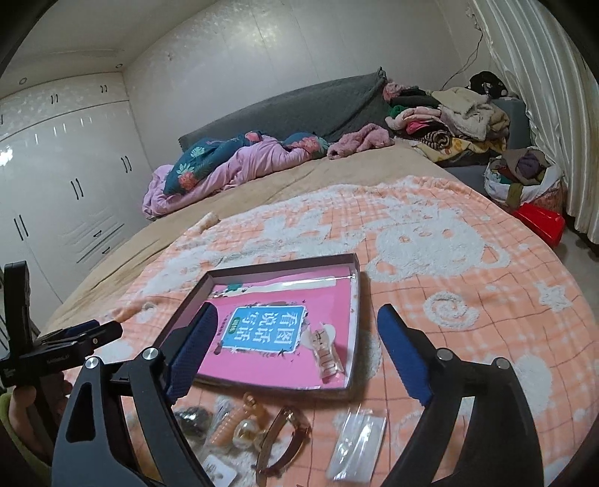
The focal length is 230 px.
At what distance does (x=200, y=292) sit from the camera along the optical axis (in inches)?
16.61

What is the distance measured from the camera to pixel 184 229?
3.266ft

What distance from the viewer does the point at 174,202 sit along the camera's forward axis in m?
1.504

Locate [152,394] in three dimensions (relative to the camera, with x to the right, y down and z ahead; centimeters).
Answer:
(-4.6, 4.8, 5.1)

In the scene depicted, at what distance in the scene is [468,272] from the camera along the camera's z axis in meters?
0.274

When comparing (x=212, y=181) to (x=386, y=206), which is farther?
(x=212, y=181)

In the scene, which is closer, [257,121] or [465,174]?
[465,174]

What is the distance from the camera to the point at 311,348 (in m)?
0.229

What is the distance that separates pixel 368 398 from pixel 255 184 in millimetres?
1326

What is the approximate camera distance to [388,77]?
1547 millimetres

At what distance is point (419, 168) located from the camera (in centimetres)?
76.2

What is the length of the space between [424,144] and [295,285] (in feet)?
4.551

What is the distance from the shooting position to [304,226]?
1.978ft

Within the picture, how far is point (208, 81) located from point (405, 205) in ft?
8.012

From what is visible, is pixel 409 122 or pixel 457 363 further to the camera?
pixel 409 122

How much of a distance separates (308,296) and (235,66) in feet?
8.016

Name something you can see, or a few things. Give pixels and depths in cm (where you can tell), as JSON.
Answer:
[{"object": "brown hair clip", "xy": [285, 438], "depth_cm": 17.5}, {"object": "peach spiral tie", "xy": [240, 416]}, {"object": "small clear packet", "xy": [356, 446]}]

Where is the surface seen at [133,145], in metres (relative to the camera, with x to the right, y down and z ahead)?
(-2.103, -1.276, 2.169)
